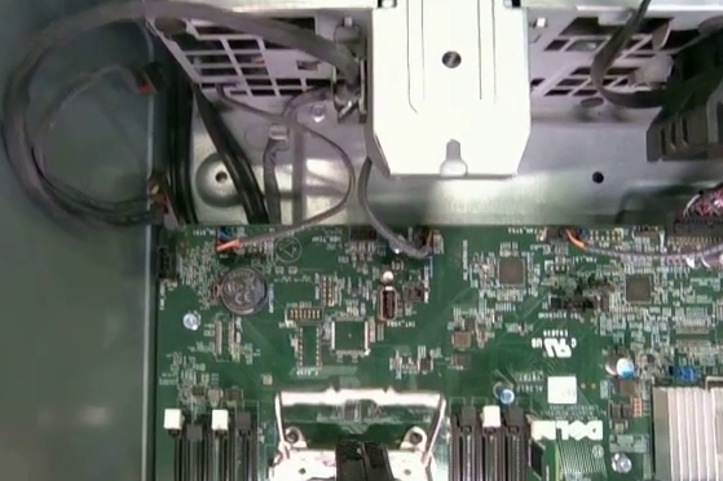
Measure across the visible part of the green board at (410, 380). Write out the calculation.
Physical size ≈ 22.6 cm
Endpoints: (157, 374), (651, 386)
Size in the image = √((651 − 157)² + (386 − 374)²) = 494 px
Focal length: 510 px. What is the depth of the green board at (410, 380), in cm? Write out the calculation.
Depth = focal length × physical size / size in the image = 510 × 22.6 / 494 = 23.3 cm
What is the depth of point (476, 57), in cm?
15.6
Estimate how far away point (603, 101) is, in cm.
24.7
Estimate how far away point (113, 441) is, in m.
0.197
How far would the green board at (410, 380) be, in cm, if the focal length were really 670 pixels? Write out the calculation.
Depth = focal length × physical size / size in the image = 670 × 22.6 / 494 = 30.7 cm
